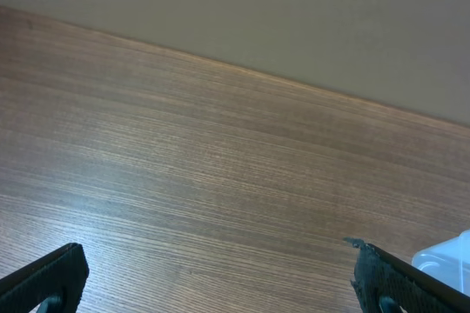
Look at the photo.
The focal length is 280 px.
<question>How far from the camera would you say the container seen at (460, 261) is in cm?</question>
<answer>Approximately 28.0 cm.</answer>
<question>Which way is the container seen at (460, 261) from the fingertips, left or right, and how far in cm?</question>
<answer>Right 23.9 cm.</answer>
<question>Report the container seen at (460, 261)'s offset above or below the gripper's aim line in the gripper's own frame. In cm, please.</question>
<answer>Down 14.4 cm.</answer>
